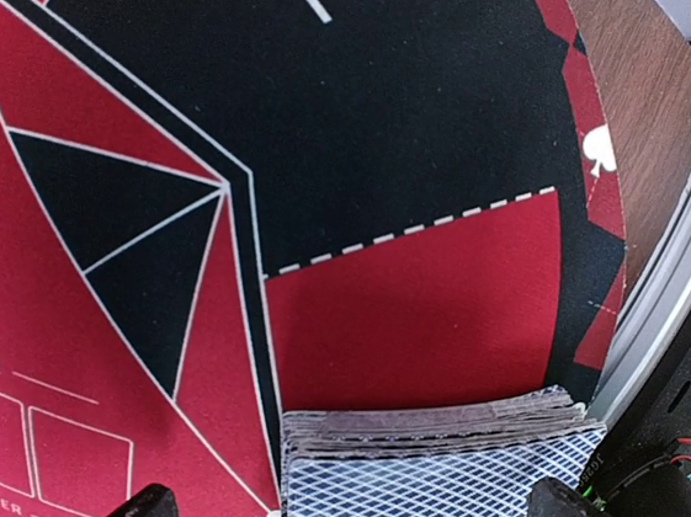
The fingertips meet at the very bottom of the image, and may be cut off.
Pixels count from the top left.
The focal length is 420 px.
How far is the grey cross-hatched playing card laterally from where the fingertips are? Measure in centimetres.
Answer: Best guess: 0.8 cm right.
